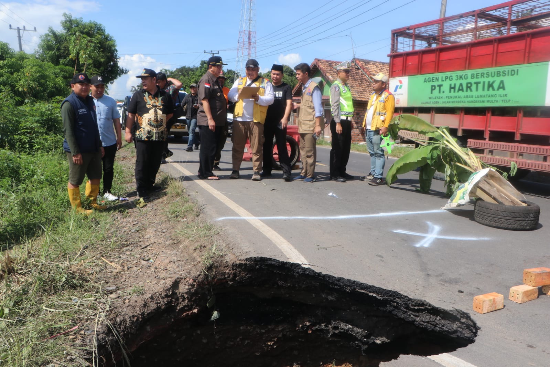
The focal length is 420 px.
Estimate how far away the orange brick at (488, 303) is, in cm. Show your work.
Endpoints: (472, 306), (503, 299)
Real size ≈ 23.3 cm
Size in pixels = sqrt((503 - 472)^2 + (306 - 299)^2) = 32 px
Distance = focal length * real size / size in pixels = 420 * 23.3 / 32 = 305.8 cm
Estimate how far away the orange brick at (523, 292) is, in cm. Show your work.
Endpoints: (508, 294), (538, 294)
Real size ≈ 22.9 cm
Size in pixels = 538 - 508 = 30 px
Distance = focal length * real size / size in pixels = 420 * 22.9 / 30 = 320.6 cm
